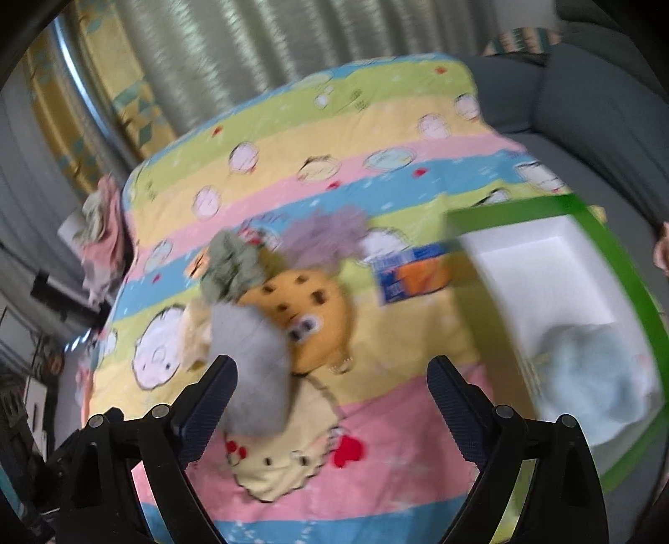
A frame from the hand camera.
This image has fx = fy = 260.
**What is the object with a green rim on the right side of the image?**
It is an open box with a white interior.

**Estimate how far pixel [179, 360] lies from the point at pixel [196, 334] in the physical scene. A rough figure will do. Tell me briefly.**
Best guess: 7 cm.

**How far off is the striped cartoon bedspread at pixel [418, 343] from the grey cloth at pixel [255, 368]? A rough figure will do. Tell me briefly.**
~15 cm

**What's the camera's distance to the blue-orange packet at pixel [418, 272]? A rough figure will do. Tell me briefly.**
23 cm from the camera.

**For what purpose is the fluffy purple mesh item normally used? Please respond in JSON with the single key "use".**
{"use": "lathering soap and washing the body"}

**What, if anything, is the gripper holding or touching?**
Nothing

